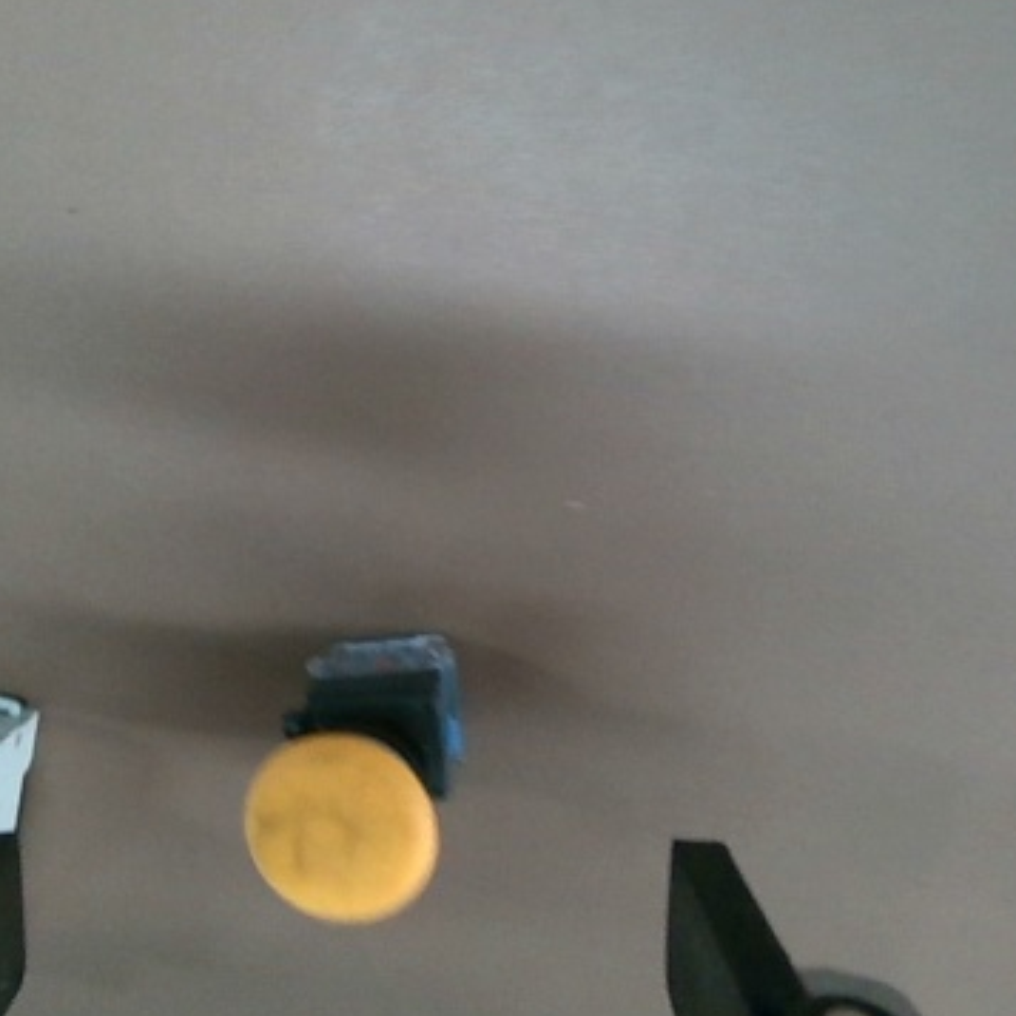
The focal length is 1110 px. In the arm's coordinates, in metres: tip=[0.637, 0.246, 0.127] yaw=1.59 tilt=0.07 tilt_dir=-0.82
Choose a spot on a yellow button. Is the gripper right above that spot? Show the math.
Yellow button: at (342, 826)
Spot straight below the gripper: (407, 615)
Gap right in the picture: about -0.008 m
Gap up in the picture: about -0.021 m
Picture right, in the arm's axes = (cos(yaw), sin(yaw)) = (cos(1.59), sin(1.59)) = (-0.019, 1.000)
Picture up, in the arm's axes = (-sin(yaw), cos(yaw)) = (-1.000, -0.019)
Move = gap right * picture right + gap up * picture up = -0.008 * (-0.019, 1.000) + (-0.021) * (-1.000, -0.019) = (0.021, -0.008) m
Goal = tip + move = (0.637, 0.246) + (0.021, -0.008) = (0.658, 0.238) m
Length of the move = sqrt(0.021^2 + (-0.008)^2) = 0.022 m
Lined up (within 0.02 m)? 0.022 >= 0.02, so no
